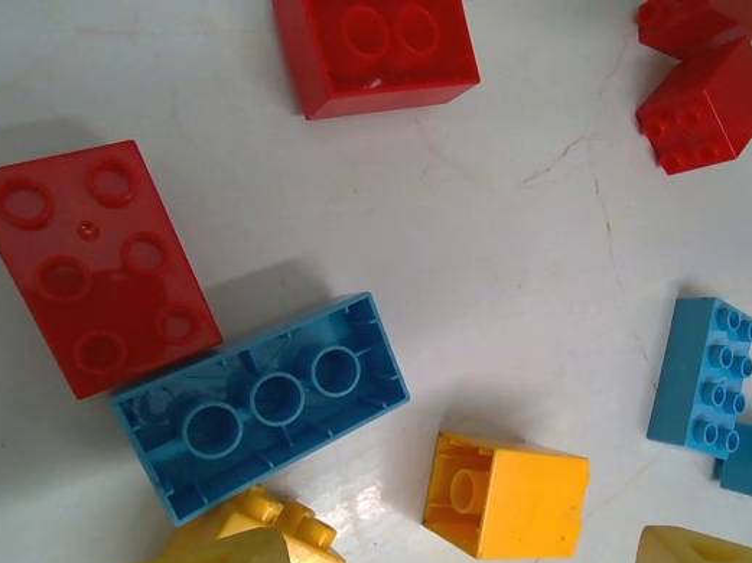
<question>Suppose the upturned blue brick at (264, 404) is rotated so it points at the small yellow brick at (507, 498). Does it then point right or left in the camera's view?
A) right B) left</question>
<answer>A)</answer>
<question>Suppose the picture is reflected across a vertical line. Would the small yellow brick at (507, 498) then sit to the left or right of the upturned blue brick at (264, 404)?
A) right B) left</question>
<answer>B)</answer>
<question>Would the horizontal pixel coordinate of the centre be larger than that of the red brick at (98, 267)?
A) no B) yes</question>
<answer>B)</answer>
